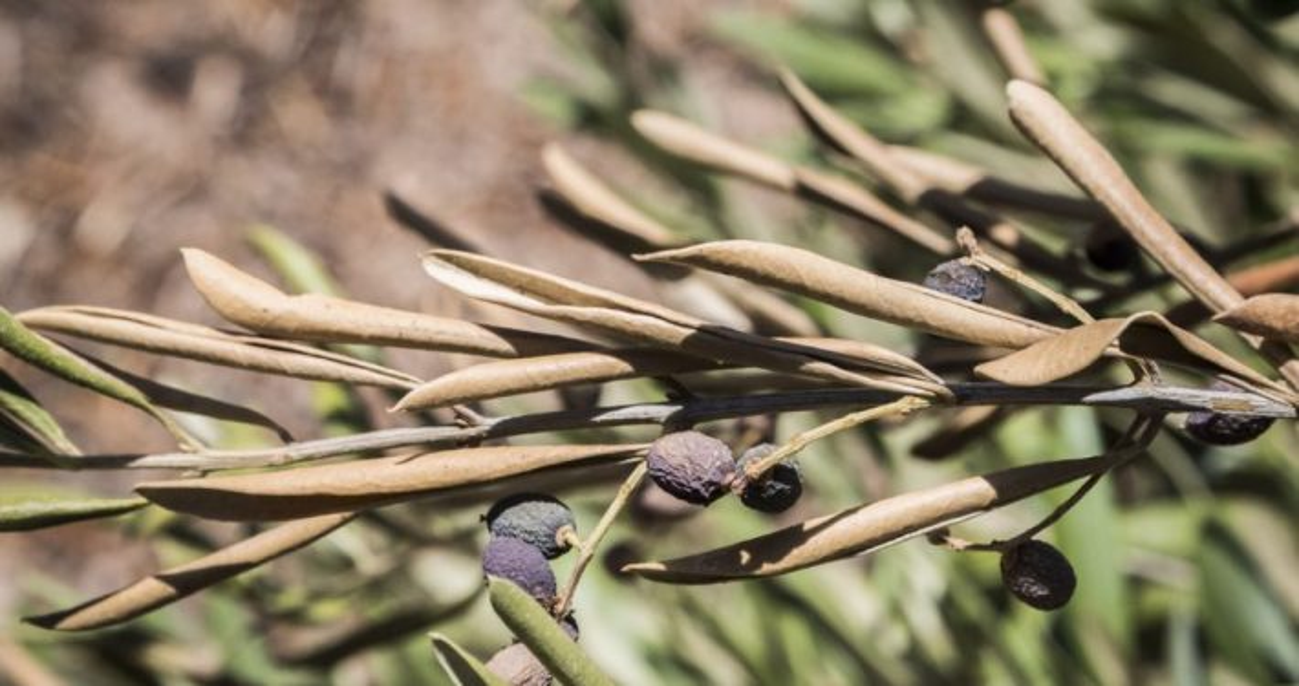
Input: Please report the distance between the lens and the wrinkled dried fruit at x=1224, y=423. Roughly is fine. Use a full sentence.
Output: Seen from the camera, the wrinkled dried fruit at x=1224, y=423 lies at a depth of 0.31 m.
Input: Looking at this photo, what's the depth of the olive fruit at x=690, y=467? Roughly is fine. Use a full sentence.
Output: The range from the camera to the olive fruit at x=690, y=467 is 0.30 m.
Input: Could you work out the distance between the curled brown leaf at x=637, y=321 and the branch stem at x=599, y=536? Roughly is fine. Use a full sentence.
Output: The 3D distance between the curled brown leaf at x=637, y=321 and the branch stem at x=599, y=536 comes to 0.03 m.
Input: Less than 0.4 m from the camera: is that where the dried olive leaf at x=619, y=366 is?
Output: yes
